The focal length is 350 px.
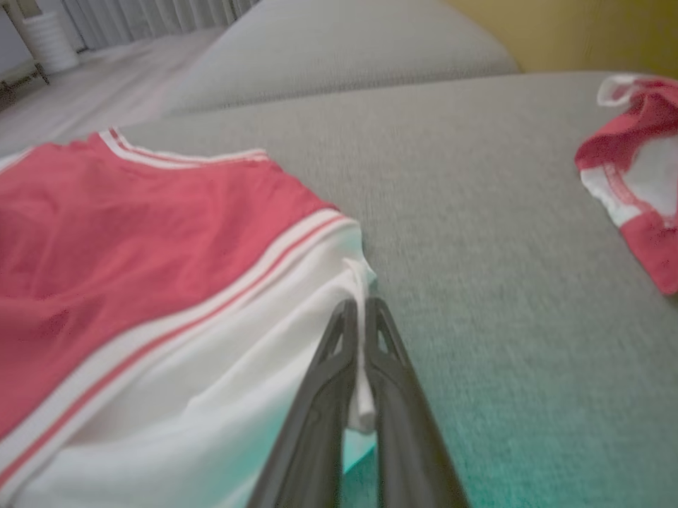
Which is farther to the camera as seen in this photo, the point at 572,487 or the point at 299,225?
the point at 299,225

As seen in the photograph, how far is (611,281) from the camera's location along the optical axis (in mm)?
130

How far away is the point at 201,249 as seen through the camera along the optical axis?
0.16m

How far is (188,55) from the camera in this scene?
7.980 feet

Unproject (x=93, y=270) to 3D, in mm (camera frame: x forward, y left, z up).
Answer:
(159, 109, -8)

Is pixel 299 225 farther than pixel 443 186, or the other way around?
pixel 443 186

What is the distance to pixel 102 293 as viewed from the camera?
13.9cm

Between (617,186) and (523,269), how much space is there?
7.4 cm

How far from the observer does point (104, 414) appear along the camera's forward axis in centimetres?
10.4

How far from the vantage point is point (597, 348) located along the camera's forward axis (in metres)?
0.11

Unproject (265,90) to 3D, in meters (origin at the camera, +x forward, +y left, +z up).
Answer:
(0.502, 0.100, 0.224)

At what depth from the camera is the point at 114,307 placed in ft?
0.44

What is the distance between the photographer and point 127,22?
10.194ft

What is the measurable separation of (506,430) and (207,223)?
0.491ft

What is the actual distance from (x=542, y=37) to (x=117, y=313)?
60.2cm

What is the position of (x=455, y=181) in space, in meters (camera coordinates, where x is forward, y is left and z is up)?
(0.188, -0.062, 0.039)

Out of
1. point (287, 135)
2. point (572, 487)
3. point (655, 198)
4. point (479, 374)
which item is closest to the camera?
point (572, 487)

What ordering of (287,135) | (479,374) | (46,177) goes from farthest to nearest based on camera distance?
(287,135) → (46,177) → (479,374)

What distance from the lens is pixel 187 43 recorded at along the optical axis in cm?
275.3

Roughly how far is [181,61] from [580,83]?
8.501 ft

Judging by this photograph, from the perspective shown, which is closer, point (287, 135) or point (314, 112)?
point (287, 135)

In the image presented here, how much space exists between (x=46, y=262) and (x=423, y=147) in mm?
204

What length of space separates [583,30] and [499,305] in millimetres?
487
